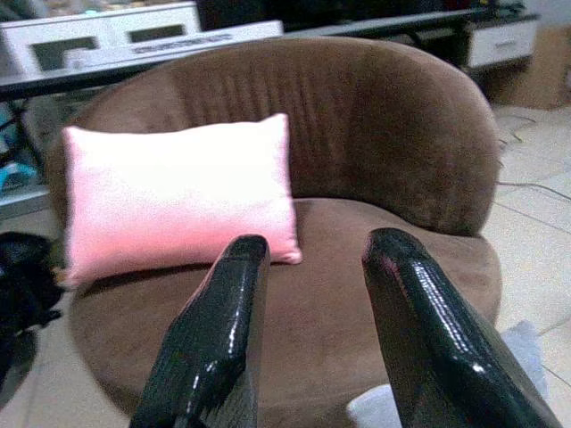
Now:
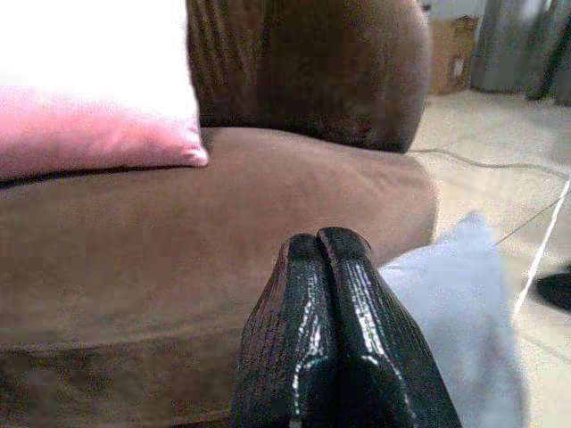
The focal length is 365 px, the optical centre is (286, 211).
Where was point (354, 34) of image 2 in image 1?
[426, 140]
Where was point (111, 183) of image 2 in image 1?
hidden
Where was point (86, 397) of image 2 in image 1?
out of view
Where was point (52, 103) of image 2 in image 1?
[198, 225]
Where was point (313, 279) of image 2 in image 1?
on the gripper
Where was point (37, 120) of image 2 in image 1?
[189, 236]
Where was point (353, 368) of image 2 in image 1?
on the gripper
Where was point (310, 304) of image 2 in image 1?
on the gripper
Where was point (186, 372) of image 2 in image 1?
out of view
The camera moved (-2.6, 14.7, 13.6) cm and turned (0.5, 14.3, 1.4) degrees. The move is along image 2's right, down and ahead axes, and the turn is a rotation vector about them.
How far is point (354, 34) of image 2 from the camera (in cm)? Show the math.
Same point in image 1: (426, 140)
Lens distortion: small
With the camera's turn undone = (426, 140) rotated by (-0.5, -14.3, -1.4) degrees = (327, 145)
Shift in y = 145 - 34 = 111 px
Pixels from centre = 145 - 211 = -66 px
Depth = (focal length × move down - pixels from centre × move ahead) / shift = (365 × 14.7 - (-66) × 13.6) / 111 = (5365.5 - (-897.6)) / 111 = 6263.1 / 111 = 56.4 cm
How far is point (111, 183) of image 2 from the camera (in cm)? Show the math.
Same point in image 1: hidden, so can't triangulate
Depth by eye ≈ 39.9 cm
